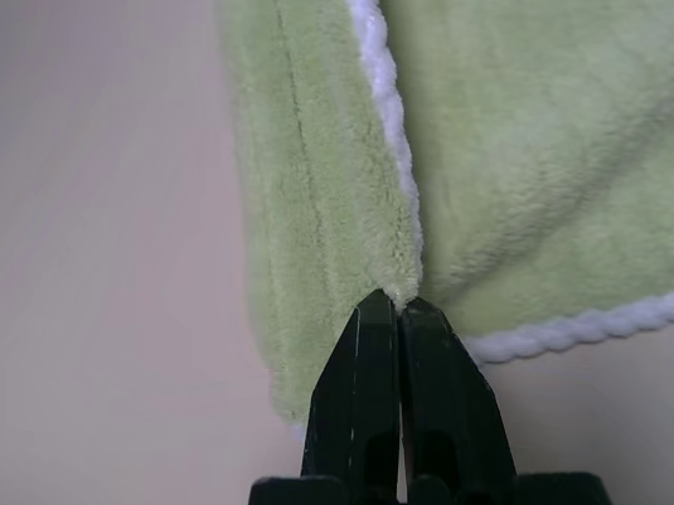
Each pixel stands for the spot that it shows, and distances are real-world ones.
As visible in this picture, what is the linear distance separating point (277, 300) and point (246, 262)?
25mm

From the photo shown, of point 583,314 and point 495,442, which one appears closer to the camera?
point 495,442

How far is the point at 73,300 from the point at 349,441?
12.0 cm

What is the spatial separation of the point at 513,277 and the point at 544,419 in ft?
0.15

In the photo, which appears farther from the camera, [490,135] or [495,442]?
[490,135]

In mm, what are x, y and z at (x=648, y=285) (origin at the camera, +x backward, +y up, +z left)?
(-134, -9, -86)

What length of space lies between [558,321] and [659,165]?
52mm

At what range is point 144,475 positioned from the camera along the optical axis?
5.94 inches

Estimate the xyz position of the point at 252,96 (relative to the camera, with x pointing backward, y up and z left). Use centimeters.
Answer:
(-14.8, 4.6, 2.5)

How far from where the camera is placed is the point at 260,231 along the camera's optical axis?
146 mm

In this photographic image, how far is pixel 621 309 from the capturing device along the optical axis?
0.14m

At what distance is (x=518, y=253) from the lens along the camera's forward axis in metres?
0.14

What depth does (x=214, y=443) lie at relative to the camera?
5.97 inches

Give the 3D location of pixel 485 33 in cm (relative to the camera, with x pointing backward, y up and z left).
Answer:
(-15.2, 6.7, -4.5)

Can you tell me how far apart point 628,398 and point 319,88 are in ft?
0.43

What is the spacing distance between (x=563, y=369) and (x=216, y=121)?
0.446ft

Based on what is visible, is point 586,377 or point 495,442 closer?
point 495,442

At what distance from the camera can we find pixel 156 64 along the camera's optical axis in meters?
0.17

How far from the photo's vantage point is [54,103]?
6.74 inches

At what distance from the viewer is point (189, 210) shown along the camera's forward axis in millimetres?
163

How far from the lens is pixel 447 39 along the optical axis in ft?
0.51
